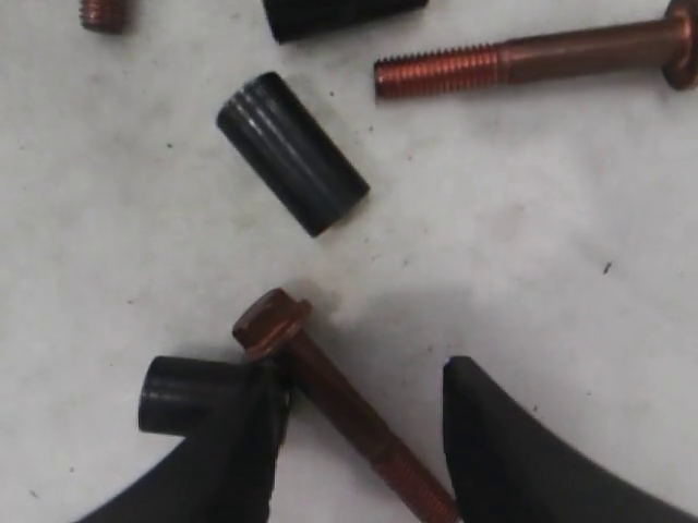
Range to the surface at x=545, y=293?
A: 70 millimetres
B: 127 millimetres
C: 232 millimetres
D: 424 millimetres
B
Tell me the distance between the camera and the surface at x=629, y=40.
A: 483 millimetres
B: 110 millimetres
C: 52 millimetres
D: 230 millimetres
B
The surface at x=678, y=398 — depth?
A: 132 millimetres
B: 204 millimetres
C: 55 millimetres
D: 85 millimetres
A
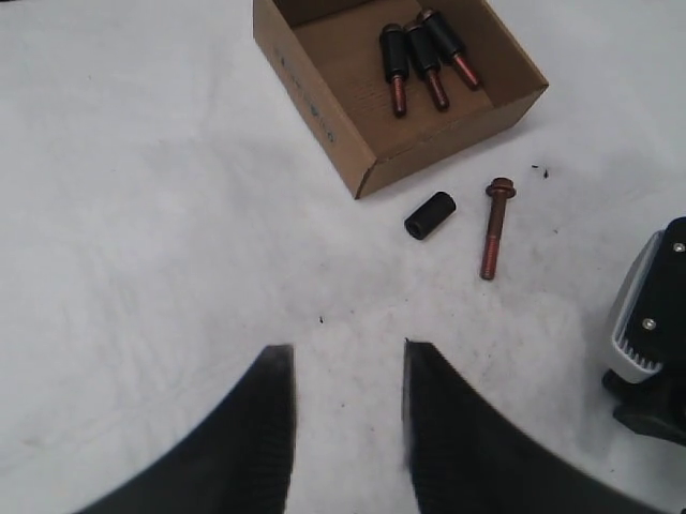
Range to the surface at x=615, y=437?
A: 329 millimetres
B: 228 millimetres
A
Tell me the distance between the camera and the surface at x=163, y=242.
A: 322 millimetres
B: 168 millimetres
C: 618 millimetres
A
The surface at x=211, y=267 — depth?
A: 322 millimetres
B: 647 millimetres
A
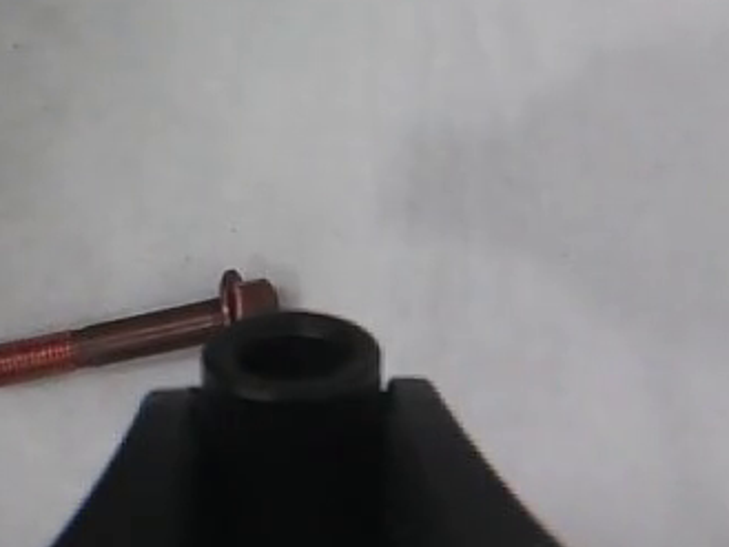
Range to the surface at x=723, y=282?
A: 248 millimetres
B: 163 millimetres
A
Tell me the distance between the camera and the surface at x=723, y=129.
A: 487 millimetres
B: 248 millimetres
B
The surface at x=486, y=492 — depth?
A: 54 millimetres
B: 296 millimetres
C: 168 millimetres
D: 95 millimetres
D
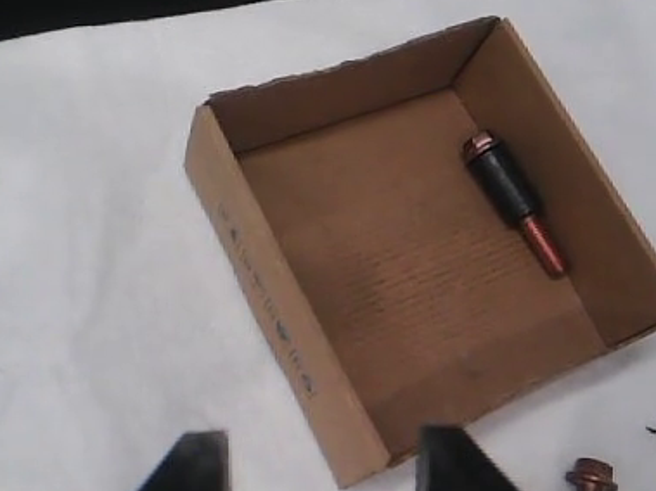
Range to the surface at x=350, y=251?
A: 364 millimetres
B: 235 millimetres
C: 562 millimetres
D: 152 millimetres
A
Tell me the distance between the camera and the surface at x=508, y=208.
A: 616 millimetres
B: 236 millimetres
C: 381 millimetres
C
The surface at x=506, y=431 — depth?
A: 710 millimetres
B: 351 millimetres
B
